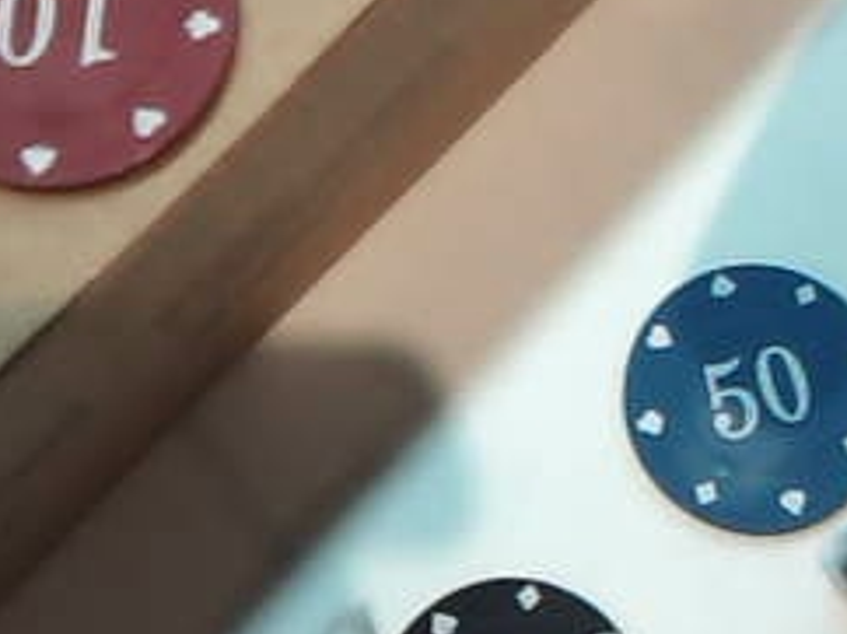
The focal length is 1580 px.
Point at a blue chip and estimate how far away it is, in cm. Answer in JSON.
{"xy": [754, 366], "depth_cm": 23.1}
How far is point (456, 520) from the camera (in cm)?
22.6
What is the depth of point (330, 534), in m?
0.225
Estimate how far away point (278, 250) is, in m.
0.210
